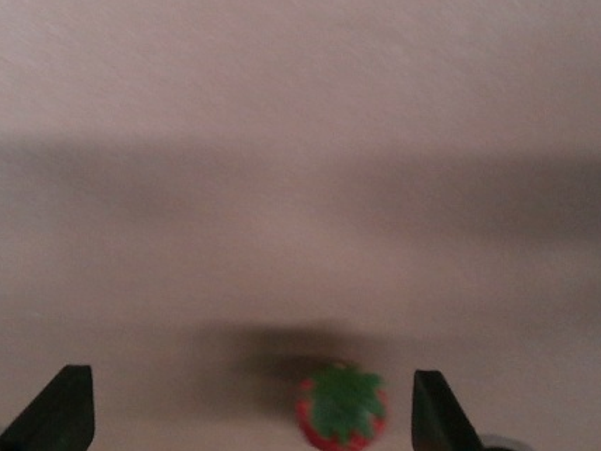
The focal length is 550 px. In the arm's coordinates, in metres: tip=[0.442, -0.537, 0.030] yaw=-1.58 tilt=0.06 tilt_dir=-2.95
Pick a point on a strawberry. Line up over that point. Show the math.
Strawberry: at (341, 408)
Spot straight below the gripper: (258, 349)
Gap right in the image ≈ 0.028 m
Gap up in the image ≈ -0.010 m
Image right, in the arm's axes = (cos(yaw), sin(yaw)) = (cos(-1.58), sin(-1.58)) = (-0.009, -1.000)
Image up, in the arm's axes = (-sin(yaw), cos(yaw)) = (1.000, -0.009)
Move = gap right · image right + gap up · image up = 0.028 · (-0.009, -1.000) + (-0.010) · (1.000, -0.009) = (-0.010, -0.028) m
Target = tip + move = (0.442, -0.537) + (-0.010, -0.028) = (0.432, -0.565) m
Length of the move = √((-0.010)² + (-0.028)²) = 0.030 m
Already lined up (within 0.02 m)? 0.030 ≥ 0.02, so no
